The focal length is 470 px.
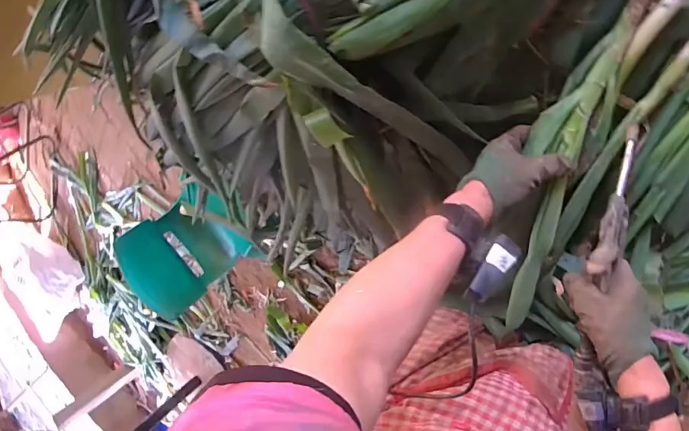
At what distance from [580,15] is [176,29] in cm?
45.0

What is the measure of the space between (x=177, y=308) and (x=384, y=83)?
0.90 m

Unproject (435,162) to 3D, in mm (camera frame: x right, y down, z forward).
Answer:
(111, -64, 565)

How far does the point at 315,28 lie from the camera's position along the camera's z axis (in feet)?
1.39

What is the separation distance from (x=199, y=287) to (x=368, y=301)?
0.95 metres

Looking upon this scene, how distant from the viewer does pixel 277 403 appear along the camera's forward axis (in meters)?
0.23

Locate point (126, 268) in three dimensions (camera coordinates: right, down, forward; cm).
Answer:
(-56.6, 13.0, 110.2)

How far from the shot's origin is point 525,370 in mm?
545

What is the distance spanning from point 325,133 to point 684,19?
44.6cm

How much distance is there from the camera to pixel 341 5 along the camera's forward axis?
40.4cm

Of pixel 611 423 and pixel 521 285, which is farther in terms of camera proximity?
pixel 521 285

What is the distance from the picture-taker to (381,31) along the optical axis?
0.41 m

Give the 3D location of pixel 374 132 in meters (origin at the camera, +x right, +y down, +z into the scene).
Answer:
(0.034, -0.099, 0.556)

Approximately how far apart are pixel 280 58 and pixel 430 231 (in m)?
0.21

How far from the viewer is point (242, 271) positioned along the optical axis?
163.0 cm

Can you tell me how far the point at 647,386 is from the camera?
1.140 ft

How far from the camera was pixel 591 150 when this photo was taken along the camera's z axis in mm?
492

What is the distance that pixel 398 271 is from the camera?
38.1cm

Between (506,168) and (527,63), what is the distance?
16.3 cm
